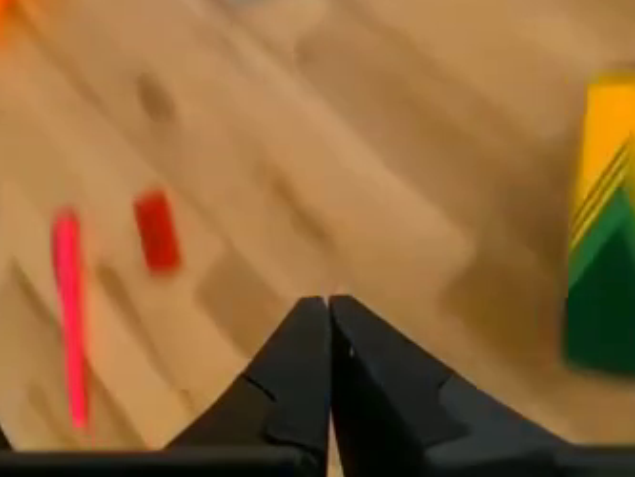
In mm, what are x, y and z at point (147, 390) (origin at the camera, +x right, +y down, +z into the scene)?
(-104, 92, 373)

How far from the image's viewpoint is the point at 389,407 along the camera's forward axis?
0.223ft

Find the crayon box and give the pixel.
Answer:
[626, 233]

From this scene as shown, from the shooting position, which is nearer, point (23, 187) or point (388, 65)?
point (388, 65)

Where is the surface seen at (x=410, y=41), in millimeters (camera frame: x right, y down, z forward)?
(46, -99, 310)

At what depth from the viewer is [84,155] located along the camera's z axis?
0.39m

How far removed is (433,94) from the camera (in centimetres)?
30.6

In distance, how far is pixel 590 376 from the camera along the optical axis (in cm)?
28.3

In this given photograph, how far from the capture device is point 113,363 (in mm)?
382

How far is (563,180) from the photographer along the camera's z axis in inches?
11.25

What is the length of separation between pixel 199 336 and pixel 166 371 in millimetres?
32

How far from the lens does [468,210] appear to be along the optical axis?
302mm

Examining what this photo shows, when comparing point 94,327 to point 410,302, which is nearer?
point 410,302

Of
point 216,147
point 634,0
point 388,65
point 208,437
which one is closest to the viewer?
point 208,437

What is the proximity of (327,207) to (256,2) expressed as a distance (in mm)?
123

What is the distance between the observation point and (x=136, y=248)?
14.77 inches

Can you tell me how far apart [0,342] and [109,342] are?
0.10 m

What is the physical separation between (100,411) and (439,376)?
35.8 centimetres
